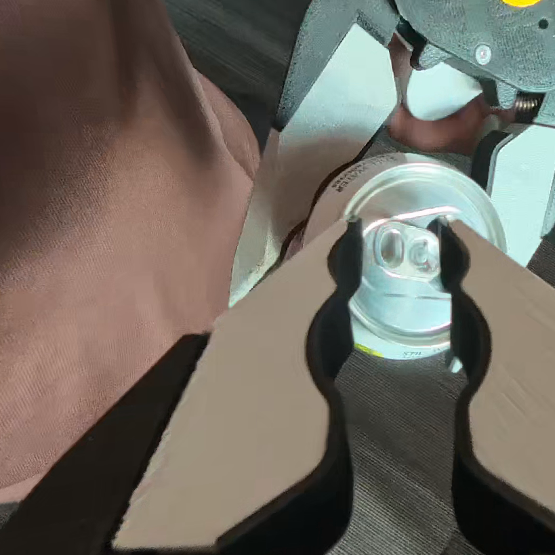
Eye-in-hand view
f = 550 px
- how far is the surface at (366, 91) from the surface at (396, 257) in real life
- 5.7cm
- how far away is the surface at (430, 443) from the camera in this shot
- 120.4cm
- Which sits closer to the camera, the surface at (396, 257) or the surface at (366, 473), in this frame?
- The surface at (396, 257)
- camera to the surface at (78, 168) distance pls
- 26.9cm
